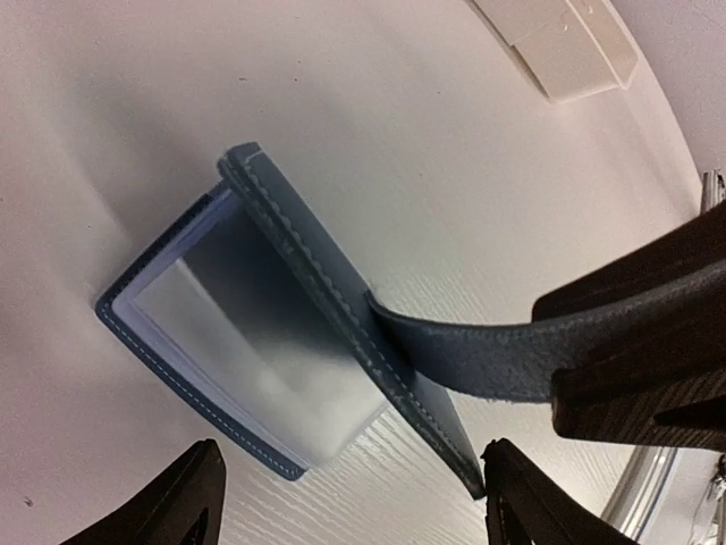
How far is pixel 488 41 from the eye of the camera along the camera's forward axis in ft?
0.751

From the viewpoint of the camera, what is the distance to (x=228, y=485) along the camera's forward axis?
0.433 ft

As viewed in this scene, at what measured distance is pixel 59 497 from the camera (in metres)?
0.101

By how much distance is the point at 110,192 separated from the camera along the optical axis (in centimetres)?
12.7

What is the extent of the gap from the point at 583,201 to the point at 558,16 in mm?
135

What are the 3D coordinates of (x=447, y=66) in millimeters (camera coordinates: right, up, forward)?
(57, 120, 207)

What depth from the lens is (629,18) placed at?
0.402m

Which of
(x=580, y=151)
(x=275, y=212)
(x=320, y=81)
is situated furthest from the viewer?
(x=580, y=151)

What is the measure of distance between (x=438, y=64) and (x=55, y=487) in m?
0.283

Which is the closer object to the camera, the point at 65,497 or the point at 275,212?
the point at 275,212

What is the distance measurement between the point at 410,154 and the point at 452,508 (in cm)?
18.6

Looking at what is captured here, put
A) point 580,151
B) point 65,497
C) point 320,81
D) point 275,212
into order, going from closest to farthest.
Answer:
1. point 275,212
2. point 65,497
3. point 320,81
4. point 580,151

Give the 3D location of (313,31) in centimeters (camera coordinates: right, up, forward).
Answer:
(-2.0, 11.9, 17.2)

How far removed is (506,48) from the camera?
237mm

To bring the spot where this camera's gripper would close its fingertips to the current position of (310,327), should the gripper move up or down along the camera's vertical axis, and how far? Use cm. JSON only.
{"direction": "up", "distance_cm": 2.8}

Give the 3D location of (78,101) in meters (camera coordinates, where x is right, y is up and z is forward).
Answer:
(-0.113, 0.068, 0.122)

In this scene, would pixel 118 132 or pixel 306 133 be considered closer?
pixel 118 132

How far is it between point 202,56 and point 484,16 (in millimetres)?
207

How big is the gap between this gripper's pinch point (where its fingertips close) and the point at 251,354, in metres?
0.066

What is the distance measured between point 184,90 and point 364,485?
0.624 feet

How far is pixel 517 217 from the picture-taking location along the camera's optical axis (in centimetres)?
21.5

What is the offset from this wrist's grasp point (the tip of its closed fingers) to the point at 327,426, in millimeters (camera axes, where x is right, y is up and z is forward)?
(-10, -14, 59)

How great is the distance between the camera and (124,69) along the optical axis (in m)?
0.131

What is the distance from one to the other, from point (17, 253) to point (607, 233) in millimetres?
366

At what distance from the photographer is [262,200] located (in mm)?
69

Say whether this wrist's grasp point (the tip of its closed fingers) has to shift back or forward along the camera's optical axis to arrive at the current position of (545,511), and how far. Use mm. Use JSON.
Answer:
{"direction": "back", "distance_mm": 35}

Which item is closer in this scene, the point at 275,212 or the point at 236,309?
the point at 275,212
